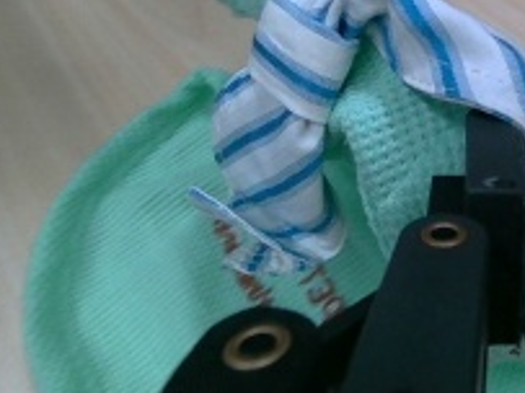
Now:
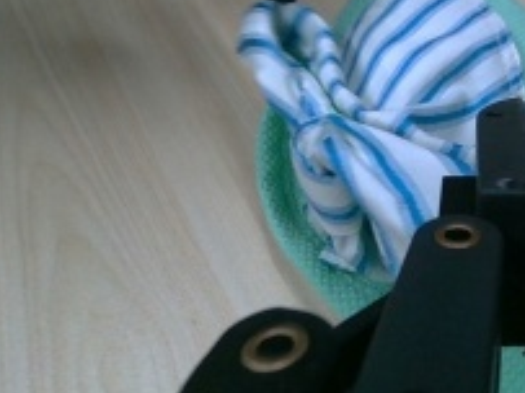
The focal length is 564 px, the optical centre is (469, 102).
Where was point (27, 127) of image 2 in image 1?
out of view
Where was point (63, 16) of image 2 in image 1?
out of view
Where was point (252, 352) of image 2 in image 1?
on the gripper
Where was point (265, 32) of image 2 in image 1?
moved
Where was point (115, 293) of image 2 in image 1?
out of view
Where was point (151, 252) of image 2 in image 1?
out of view
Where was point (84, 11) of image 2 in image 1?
out of view
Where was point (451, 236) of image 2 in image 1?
on the gripper
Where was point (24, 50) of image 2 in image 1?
out of view
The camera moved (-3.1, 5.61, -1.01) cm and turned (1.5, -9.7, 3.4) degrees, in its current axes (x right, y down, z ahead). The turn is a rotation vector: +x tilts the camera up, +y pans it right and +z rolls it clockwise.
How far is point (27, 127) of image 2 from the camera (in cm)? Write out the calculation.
Same point in image 1: out of view, so can't triangulate
Depth by eye ≈ 23.3 cm
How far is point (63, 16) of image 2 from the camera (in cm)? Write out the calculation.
Same point in image 1: out of view, so can't triangulate
Depth by eye ≈ 28.2 cm
